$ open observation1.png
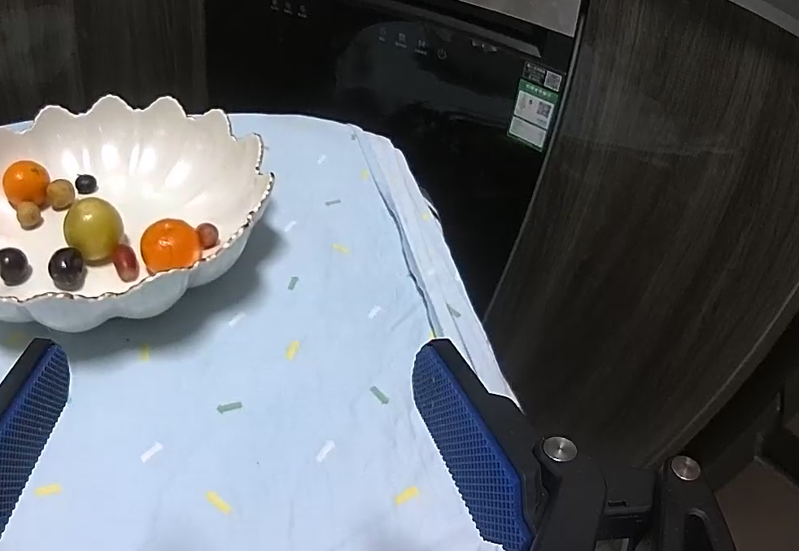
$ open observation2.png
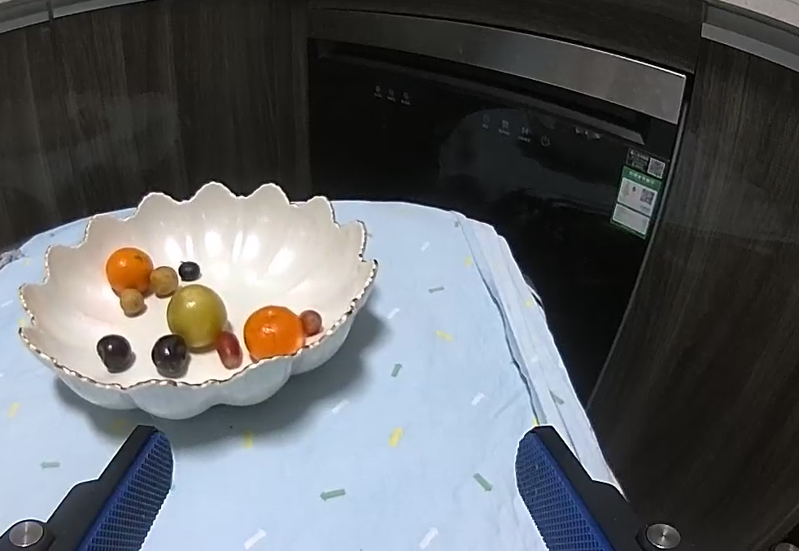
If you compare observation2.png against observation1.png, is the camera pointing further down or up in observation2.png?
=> up
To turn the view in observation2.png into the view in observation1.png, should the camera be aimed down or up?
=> down
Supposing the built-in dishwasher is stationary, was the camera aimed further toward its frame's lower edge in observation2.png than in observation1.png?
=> no
